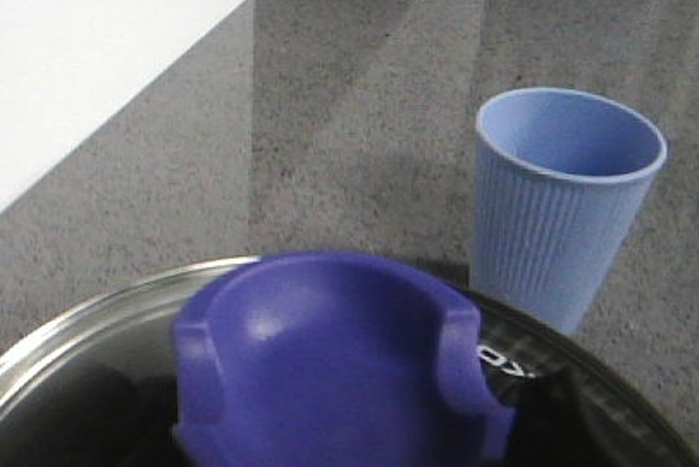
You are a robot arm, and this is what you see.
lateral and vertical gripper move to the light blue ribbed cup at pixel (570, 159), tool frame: 16.3cm to the right; 6.2cm down.
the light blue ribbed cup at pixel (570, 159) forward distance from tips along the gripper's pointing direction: 30.0cm.
